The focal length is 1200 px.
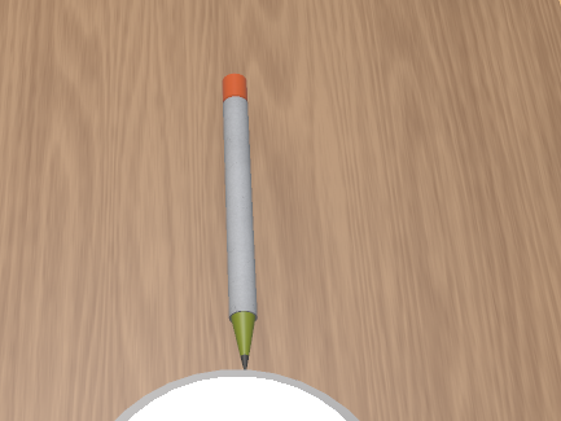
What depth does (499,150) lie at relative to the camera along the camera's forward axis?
46.5 centimetres

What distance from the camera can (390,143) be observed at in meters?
0.465

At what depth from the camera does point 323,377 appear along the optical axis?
0.404 m

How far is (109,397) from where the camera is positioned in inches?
15.56

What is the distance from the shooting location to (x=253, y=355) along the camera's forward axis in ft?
1.336

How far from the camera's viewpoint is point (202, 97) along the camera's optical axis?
0.474m

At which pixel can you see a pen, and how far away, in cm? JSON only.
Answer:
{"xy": [239, 214], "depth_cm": 42.9}

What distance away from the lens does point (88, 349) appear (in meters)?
0.405

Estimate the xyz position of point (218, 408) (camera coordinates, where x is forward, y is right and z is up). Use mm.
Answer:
(274, -14, -45)

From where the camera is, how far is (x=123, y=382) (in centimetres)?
39.9

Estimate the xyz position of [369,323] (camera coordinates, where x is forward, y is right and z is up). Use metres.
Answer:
(0.417, 0.031, -0.039)
